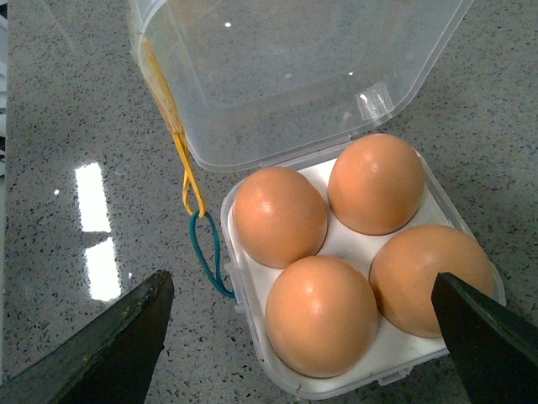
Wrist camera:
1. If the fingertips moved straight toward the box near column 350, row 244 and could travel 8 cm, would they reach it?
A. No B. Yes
B
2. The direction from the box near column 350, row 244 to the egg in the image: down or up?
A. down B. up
A
